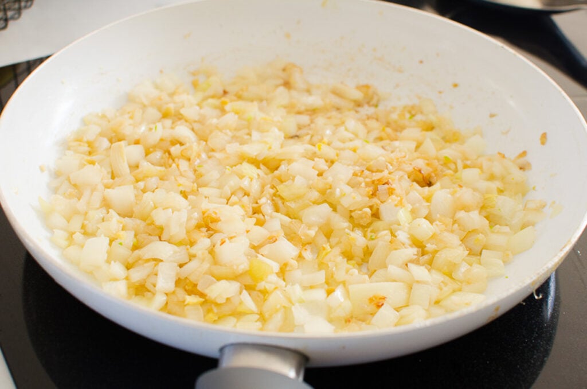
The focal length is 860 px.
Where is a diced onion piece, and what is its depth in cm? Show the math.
Position in the image: (377, 295)
Edges: (349, 298), (409, 292)
Apparent size = sqrt((409 - 349)^2 + (298 - 292)^2) = 60 px
True size: about 2.5 cm
Distance from the camera = focal length * true size / apparent size = 860 * 2.5 / 60 = 35.8 cm
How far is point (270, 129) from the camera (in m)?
0.45
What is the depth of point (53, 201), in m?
0.39
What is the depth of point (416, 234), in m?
0.39
